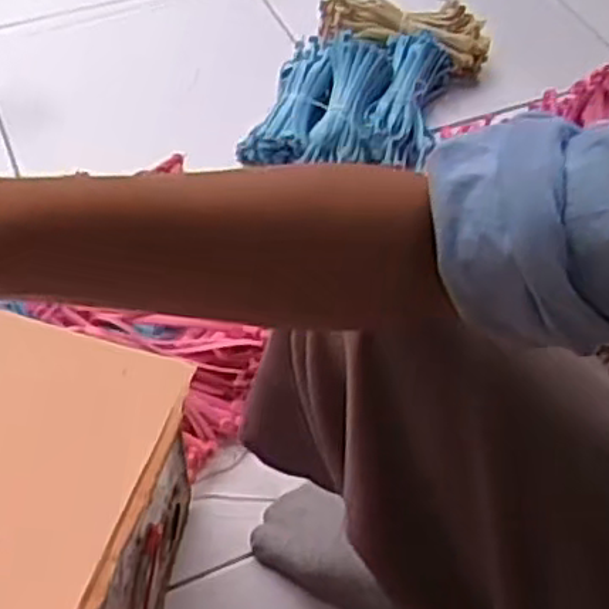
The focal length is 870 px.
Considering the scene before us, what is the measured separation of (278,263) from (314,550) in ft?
1.53

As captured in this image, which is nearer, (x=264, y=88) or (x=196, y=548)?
(x=196, y=548)

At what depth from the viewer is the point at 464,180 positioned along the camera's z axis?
0.32 metres

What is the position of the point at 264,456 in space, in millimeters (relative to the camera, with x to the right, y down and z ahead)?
(-29, 109, 630)

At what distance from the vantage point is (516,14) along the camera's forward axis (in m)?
1.38

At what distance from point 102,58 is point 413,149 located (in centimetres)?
48.3

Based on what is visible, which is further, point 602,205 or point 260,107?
point 260,107

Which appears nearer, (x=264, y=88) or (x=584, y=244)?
(x=584, y=244)

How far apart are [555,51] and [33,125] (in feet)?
2.81

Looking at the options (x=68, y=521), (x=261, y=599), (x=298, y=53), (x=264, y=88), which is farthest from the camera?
(x=264, y=88)

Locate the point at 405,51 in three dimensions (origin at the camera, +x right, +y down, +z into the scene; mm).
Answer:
(120, -301, 1026)

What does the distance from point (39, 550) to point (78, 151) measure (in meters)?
0.93

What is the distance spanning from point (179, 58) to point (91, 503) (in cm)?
85.6

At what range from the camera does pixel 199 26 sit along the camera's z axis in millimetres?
1173

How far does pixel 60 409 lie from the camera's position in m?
0.51

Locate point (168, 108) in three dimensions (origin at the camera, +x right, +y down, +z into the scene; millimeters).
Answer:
(-206, -297, 1298)

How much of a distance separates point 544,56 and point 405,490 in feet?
3.90

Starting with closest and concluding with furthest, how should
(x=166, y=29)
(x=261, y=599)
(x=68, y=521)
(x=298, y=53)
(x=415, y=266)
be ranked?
(x=415, y=266)
(x=68, y=521)
(x=261, y=599)
(x=298, y=53)
(x=166, y=29)

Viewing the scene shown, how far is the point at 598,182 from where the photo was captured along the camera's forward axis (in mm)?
289

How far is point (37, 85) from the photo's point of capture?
1198mm

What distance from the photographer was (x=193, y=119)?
1.33m

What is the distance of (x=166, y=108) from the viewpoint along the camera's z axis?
51.05 inches

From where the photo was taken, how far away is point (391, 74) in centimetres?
99.9
